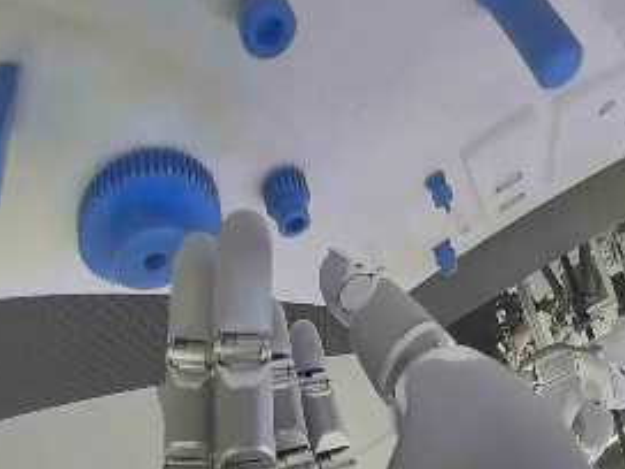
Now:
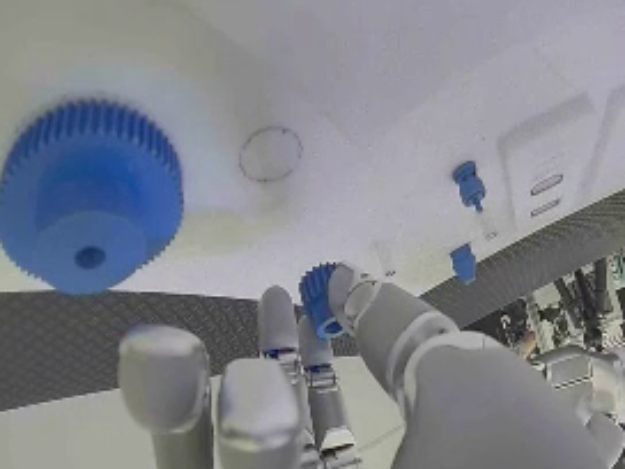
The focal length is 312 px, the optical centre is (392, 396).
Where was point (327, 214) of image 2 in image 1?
[325, 223]
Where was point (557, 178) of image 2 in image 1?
[517, 175]
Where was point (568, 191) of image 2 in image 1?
[531, 185]
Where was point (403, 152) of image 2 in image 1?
[382, 170]
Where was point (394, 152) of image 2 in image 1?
[375, 171]
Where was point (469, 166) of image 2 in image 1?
[439, 175]
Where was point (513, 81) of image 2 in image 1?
[464, 106]
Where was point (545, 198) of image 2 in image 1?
[511, 193]
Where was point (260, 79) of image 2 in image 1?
[276, 129]
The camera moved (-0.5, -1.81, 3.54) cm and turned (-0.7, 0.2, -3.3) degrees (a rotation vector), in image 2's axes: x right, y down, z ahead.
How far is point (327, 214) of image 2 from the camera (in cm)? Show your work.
In image 1: (325, 223)
Lens distortion: too large to triangulate
Depth by eye ≈ 13.9 cm
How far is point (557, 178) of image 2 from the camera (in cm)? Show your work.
In image 1: (517, 175)
Lens distortion: too large to triangulate
Depth by eye ≈ 17.2 cm
